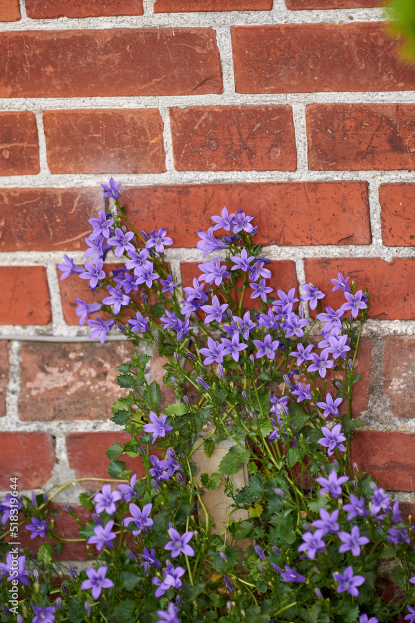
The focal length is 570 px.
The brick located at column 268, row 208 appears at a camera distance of 50.7 cm.
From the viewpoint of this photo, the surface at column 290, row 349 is 51.2 cm away.
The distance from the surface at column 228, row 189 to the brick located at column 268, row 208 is 3.9 cm.
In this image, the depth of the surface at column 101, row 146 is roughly 50.7 cm.
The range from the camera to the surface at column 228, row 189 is 50.7 cm.
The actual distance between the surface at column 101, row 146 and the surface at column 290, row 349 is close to 24.8 cm.
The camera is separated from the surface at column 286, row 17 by 48.1 cm.
